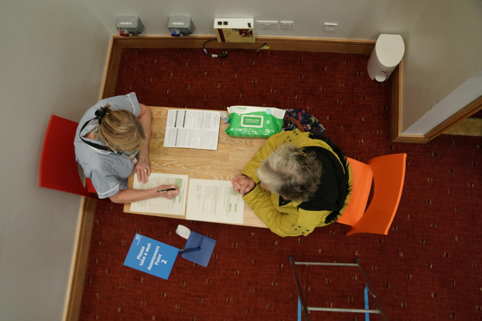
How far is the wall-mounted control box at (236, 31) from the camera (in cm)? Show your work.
Opposite edges: (214, 30), (254, 30)
True span: about 33.9 cm
Apparent span = 254 - 214 = 40 px
Focal length: about 270 px
Distance = focal length * true span / apparent span = 270 * 33.9 / 40 = 228.8 cm
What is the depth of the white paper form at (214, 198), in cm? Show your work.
Opposite edges: (186, 202), (244, 202)
True span: about 33.5 cm
Apparent span = 244 - 186 = 58 px
Distance = focal length * true span / apparent span = 270 * 33.5 / 58 = 155.9 cm
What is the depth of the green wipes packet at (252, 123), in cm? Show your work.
Opposite edges: (228, 120), (283, 124)
True span: about 32.8 cm
Apparent span = sqrt((283 - 228)^2 + (124 - 120)^2) = 55 px
Distance = focal length * true span / apparent span = 270 * 32.8 / 55 = 161.0 cm
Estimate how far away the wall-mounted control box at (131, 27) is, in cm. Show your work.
Opposite edges: (115, 25), (143, 25)
True span: about 24.3 cm
Apparent span = 143 - 115 = 28 px
Distance = focal length * true span / apparent span = 270 * 24.3 / 28 = 234.3 cm
